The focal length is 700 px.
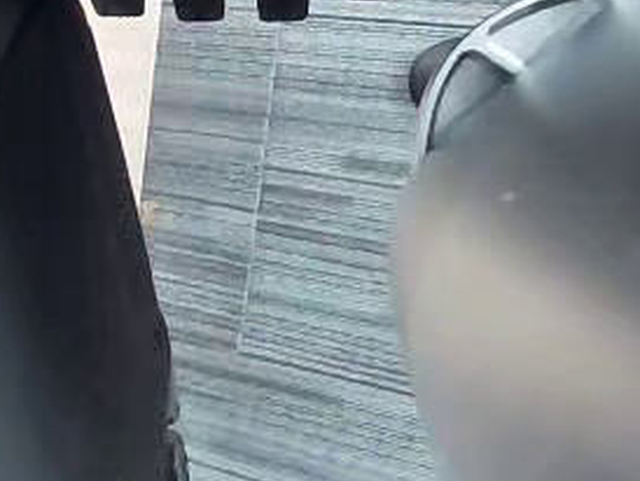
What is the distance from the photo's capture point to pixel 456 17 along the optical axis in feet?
1.845

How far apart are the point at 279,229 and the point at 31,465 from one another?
566mm

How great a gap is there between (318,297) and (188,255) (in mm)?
123

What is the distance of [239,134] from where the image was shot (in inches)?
24.04

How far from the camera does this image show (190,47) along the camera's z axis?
0.597 metres

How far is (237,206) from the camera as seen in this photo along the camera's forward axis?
627 millimetres

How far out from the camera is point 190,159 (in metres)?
0.622

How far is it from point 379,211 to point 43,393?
55.6 centimetres

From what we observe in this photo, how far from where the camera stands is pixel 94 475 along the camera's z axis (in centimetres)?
6.8

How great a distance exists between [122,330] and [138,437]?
0.012 meters

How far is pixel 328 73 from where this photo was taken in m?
0.587

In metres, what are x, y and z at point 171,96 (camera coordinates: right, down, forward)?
(-0.132, -0.128, 0.611)

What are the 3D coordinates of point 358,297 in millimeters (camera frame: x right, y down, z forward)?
(31, 47, 629)

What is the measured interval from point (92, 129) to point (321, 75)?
54.2 cm

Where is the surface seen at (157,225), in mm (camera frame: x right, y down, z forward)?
(-149, -13, 641)

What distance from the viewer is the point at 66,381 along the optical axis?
0.201ft

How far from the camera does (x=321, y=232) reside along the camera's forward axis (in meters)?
0.621

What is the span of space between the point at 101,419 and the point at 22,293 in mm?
18
